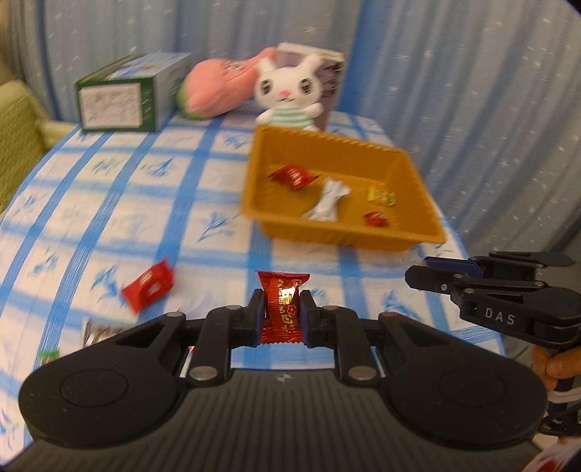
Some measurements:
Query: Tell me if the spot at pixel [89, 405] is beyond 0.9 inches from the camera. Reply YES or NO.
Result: YES
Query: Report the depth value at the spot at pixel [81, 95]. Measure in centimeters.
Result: Looks like 40.1 centimeters.
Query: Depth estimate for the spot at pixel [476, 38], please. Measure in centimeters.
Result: I'd say 45.6 centimeters.
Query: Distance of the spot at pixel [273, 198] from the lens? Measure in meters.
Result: The camera is 0.407 meters from the spot at pixel [273, 198].
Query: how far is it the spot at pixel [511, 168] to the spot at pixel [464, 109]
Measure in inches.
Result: Best guess: 13.3 inches.
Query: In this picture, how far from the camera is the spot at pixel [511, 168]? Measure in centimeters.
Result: The depth is 69.6 centimeters.
